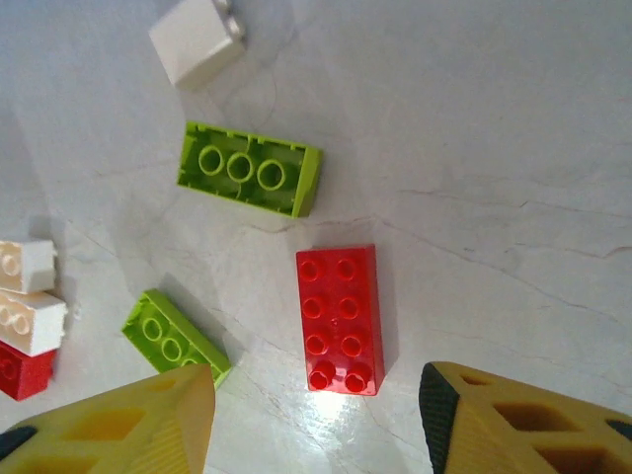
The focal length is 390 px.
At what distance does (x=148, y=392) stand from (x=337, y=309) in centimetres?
10.1

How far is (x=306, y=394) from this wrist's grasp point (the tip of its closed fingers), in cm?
11.3

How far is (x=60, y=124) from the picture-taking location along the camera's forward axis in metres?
0.243

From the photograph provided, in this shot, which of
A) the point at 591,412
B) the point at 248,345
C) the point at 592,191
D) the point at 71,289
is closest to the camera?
the point at 591,412

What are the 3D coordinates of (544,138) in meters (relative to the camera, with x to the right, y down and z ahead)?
(0.091, -0.039, 0.150)

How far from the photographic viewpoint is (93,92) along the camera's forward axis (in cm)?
23.1

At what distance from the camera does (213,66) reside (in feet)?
0.630

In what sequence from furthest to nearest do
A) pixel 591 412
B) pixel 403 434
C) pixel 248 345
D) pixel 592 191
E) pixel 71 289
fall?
pixel 71 289
pixel 248 345
pixel 403 434
pixel 592 191
pixel 591 412

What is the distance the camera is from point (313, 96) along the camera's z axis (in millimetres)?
182

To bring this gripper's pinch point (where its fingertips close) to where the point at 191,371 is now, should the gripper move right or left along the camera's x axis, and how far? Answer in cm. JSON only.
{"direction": "left", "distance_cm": 2.8}

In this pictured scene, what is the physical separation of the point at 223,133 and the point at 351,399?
14.2 cm

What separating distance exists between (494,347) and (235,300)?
0.126 m

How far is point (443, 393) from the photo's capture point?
7.8cm

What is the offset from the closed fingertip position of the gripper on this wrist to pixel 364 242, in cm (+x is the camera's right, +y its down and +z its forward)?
(2.3, -3.3, 8.6)

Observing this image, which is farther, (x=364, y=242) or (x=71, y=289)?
(x=71, y=289)

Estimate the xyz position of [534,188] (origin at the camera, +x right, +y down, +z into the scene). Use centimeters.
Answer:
(8.8, -2.0, 15.3)

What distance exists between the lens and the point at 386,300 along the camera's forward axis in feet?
0.583

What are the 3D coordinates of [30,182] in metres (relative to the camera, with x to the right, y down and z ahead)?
(-0.189, -0.038, 0.258)

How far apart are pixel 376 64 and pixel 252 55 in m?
0.063

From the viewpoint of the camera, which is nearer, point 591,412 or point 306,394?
point 591,412

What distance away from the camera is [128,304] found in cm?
23.5

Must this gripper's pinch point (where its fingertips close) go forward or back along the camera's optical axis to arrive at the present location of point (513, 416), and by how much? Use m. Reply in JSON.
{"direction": "back", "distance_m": 0.022}

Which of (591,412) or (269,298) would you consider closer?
(591,412)

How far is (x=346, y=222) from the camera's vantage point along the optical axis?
0.182 metres

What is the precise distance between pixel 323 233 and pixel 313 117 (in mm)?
55

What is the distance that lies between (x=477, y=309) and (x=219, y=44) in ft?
0.546

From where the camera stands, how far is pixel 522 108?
0.152m
